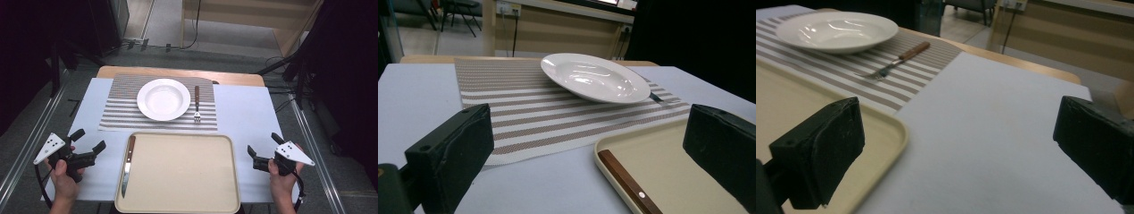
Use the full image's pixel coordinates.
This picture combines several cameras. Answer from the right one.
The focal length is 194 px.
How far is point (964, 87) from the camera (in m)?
0.322
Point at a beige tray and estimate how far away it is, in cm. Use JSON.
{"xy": [801, 116], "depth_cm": 22.9}
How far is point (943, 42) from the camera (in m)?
0.475
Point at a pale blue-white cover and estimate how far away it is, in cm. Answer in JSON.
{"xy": [987, 133], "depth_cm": 24.3}
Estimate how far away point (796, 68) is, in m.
0.313
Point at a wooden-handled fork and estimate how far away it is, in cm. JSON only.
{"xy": [898, 59], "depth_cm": 36.6}
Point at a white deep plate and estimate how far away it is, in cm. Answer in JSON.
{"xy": [837, 30], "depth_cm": 42.8}
